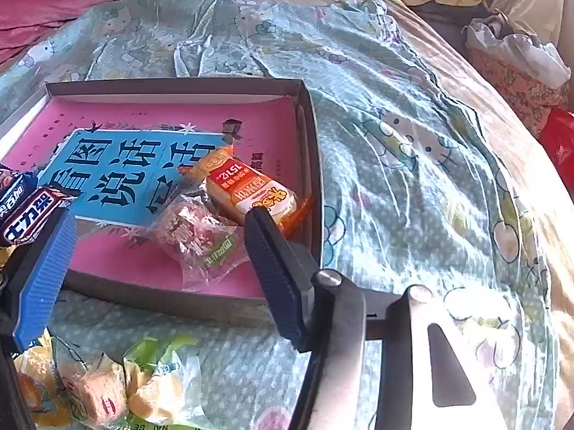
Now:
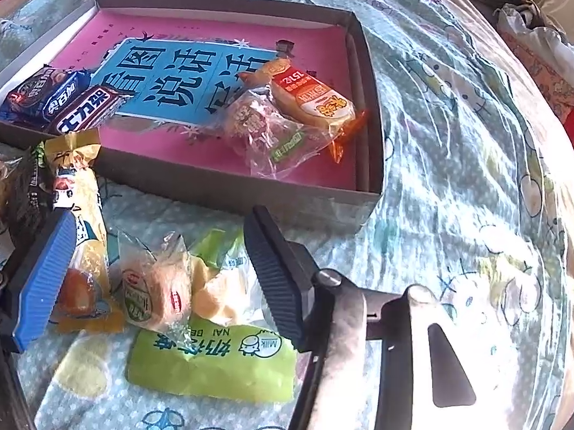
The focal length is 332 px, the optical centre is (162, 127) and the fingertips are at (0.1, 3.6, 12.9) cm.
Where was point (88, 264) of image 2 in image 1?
[34, 368]
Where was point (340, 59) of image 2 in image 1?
[288, 134]
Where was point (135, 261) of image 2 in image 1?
[69, 371]
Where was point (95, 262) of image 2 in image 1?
[41, 366]
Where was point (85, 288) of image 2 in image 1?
[32, 390]
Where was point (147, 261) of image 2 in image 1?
[78, 372]
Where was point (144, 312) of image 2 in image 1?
[82, 414]
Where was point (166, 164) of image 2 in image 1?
[100, 278]
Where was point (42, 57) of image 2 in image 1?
out of view
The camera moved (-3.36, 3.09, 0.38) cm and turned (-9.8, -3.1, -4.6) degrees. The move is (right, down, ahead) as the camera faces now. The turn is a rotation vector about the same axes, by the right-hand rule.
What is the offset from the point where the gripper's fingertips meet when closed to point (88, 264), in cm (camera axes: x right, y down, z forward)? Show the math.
Same point in image 1: (34, 368)
Lens distortion: too large to triangulate
Depth ≈ 15.2 cm
Right of the camera ≈ -3.7 cm
Down from the camera ≈ 6.8 cm
From the fingertips = (right, down, depth) - fingertips = (-3.7, 6.8, 15.2) - (0.1, 3.6, 12.9) = (-3.8, 3.2, 2.3) cm
If I closed now, would that point be between the fingertips? no
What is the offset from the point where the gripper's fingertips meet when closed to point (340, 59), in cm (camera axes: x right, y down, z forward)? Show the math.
Same point in image 1: (288, 134)
Lens distortion: too large to triangulate
Depth ≈ 26.2 cm
Right of the camera ≈ 15.9 cm
Down from the camera ≈ -6.1 cm
From the fingertips = (right, down, depth) - fingertips = (15.9, -6.1, 26.2) - (0.1, 3.6, 12.9) = (15.8, -9.7, 13.3) cm
If I closed now, would that point be between the fingertips? no
